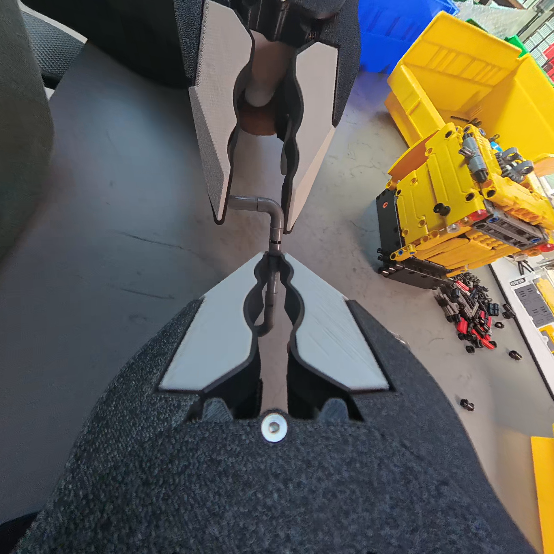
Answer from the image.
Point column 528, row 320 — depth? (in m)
That's 0.291 m.
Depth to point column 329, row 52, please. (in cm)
Approximately 12.7 cm.
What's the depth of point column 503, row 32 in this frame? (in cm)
Roughly 40.4 cm from the viewpoint.
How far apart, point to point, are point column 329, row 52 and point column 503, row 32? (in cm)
Estimated: 54.8 cm.
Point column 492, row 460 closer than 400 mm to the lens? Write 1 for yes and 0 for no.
1
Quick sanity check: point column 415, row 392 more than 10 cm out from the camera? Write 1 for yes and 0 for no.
0
